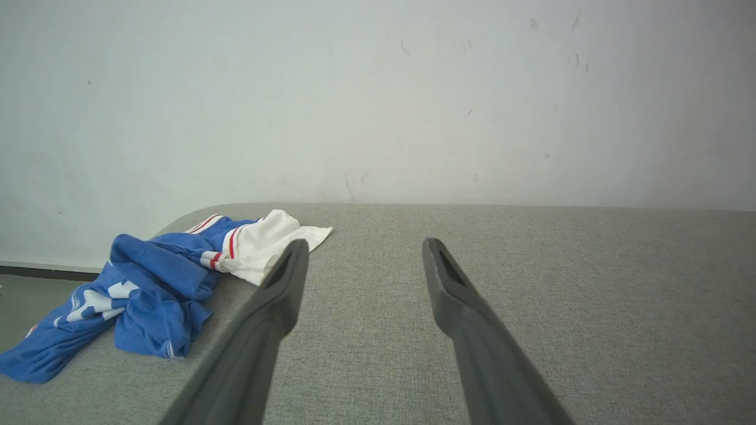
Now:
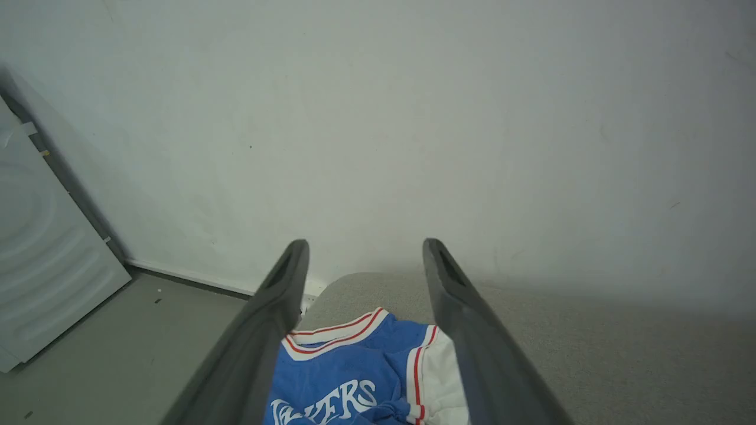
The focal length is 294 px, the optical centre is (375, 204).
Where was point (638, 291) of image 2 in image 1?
[459, 200]
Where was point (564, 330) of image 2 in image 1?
[381, 210]
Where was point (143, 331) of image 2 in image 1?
out of view
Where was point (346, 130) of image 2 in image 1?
[189, 55]
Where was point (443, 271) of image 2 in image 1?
on the gripper
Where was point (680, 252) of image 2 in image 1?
[480, 158]
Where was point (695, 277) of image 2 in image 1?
[496, 180]
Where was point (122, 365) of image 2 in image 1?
out of view
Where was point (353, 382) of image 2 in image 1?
hidden
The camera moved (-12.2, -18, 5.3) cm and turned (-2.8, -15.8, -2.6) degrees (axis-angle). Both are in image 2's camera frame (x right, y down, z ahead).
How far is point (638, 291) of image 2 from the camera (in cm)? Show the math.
In image 1: (459, 200)
Lens distortion: too large to triangulate
Depth ≈ 50.2 cm
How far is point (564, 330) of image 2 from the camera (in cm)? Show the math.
In image 1: (381, 210)
Lens distortion: small
Without the rotation = (381, 210) rotated by (2.8, 15.8, 2.6) degrees = (465, 198)
Disparity in y = 198 - 330 = -132 px
Pixels from centre = 198 - 204 = -6 px
Depth = (focal length × move down - pixels from centre × move ahead) / disparity = (294 × (-18) - (-6) × 5.3) / (-132) = (-5292 - (-31.8)) / (-132) = -5260.2 / (-132) = 39.9 cm
